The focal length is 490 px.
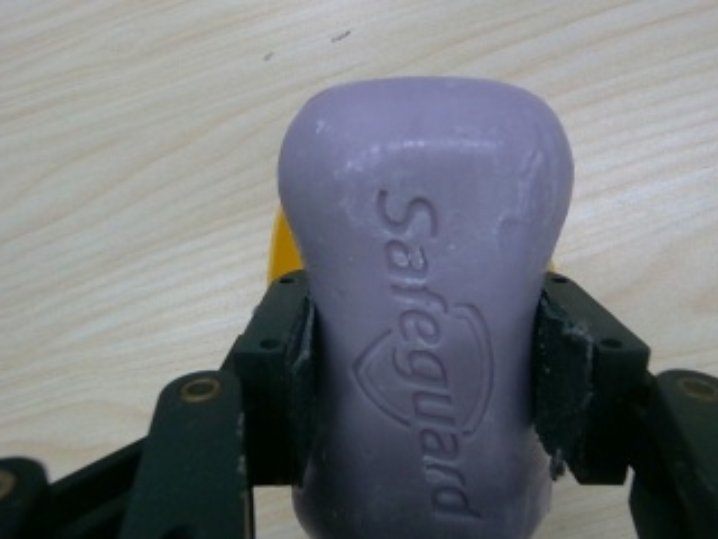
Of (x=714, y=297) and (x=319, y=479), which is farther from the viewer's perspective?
(x=714, y=297)

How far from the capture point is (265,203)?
0.198 metres

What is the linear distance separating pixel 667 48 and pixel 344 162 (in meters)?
0.188

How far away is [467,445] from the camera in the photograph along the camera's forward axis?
3.09 inches

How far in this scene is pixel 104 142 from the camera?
0.698 feet

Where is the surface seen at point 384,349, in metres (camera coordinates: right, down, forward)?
(0.004, 0.013, 0.078)

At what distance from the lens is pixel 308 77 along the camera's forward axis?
0.679 feet

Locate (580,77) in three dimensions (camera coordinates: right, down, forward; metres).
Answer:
(0.089, -0.077, 0.192)

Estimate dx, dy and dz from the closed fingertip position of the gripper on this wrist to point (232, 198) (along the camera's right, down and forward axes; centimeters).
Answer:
(-6.6, -3.6, 8.7)

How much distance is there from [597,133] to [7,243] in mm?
245

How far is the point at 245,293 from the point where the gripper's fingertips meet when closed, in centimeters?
9.7

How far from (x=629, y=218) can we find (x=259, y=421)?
0.162m

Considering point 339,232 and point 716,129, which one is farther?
point 716,129

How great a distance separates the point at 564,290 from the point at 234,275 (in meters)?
0.136

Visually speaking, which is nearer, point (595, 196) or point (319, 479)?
point (319, 479)

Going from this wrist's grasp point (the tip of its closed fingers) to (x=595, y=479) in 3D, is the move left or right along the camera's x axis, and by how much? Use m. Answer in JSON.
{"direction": "right", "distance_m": 0.022}

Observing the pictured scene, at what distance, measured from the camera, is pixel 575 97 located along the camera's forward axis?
190 mm

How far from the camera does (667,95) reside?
0.609 feet

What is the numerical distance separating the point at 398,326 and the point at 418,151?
27mm

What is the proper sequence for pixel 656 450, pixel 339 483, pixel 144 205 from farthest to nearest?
pixel 144 205 > pixel 339 483 > pixel 656 450

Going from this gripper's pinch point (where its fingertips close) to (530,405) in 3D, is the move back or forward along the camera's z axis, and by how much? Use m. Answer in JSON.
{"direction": "back", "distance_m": 0.028}

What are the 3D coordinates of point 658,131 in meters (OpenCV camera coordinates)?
(0.116, -0.054, 0.183)

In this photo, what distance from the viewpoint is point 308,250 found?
8.0 centimetres

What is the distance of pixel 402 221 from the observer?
0.072 meters

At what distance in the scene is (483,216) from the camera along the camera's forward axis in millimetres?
72

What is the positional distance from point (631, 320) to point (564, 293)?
10.5 cm

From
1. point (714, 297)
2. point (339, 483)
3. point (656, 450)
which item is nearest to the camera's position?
point (656, 450)
